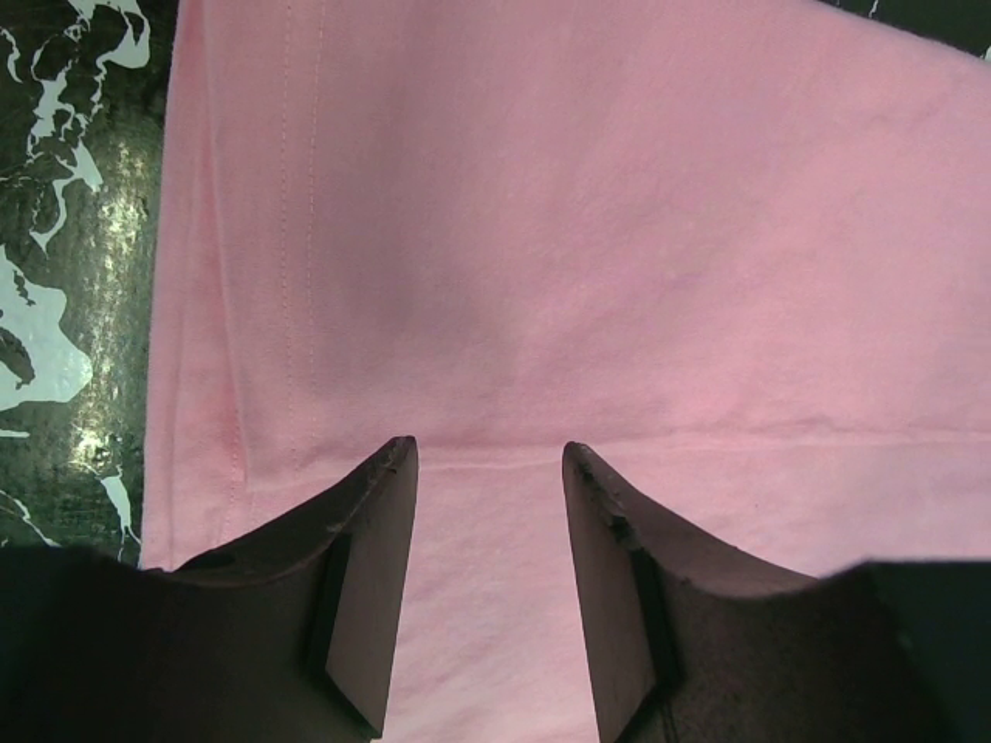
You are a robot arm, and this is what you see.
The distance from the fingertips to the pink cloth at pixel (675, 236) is 9 cm.
